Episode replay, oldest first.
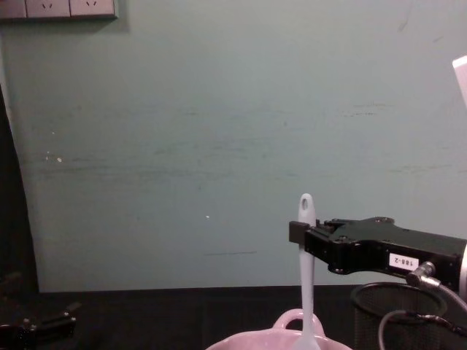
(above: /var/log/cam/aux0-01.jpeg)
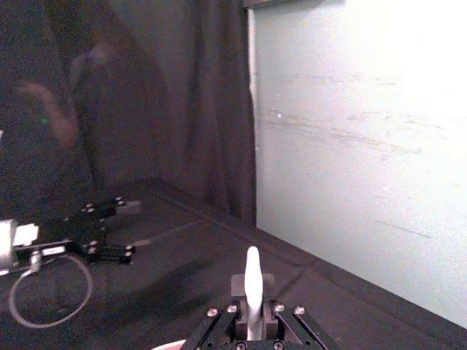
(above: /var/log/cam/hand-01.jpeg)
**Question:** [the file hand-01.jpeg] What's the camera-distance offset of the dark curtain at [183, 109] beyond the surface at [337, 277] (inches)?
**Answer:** approx. 16.9 inches

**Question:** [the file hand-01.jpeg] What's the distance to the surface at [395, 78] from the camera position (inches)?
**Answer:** approx. 24.1 inches

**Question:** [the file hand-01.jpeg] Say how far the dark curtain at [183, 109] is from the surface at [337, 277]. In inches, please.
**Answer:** approx. 25.1 inches

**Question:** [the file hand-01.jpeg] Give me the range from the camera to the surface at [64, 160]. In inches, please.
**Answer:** approx. 30.1 inches

